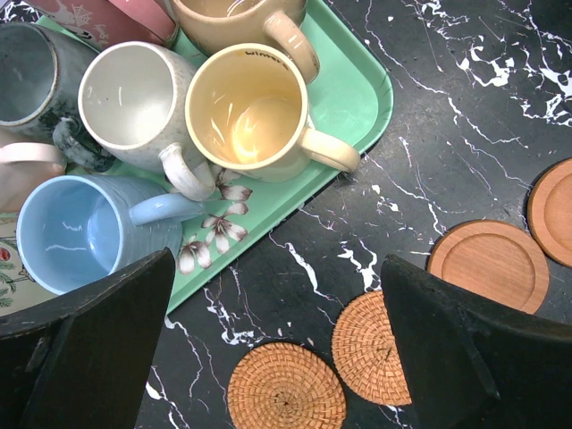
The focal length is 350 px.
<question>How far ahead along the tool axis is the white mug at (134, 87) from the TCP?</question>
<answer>177mm</answer>
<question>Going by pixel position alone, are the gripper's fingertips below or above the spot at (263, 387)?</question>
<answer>above</answer>
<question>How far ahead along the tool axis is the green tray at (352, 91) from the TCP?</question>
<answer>195mm</answer>
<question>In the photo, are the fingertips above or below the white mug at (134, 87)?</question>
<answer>below</answer>
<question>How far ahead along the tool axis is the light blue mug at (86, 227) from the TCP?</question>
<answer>122mm</answer>
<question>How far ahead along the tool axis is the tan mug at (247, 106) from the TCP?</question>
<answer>184mm</answer>
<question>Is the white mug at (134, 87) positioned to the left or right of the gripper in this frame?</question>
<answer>left</answer>
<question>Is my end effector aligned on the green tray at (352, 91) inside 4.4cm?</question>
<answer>nope</answer>
